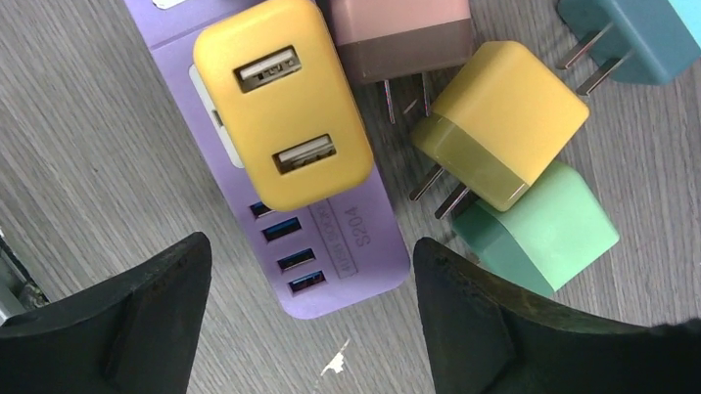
Question: If the teal plug at (535, 242) were nudged slightly to the left in the image, would the gap between it and the yellow plug at (266, 62) in the photo shrink?
Answer: Yes.

Question: If a marble started at the teal plug at (535, 242) and rolled straight toward the left edge of the photo, would it cross the photo's centre line?
Answer: Yes.

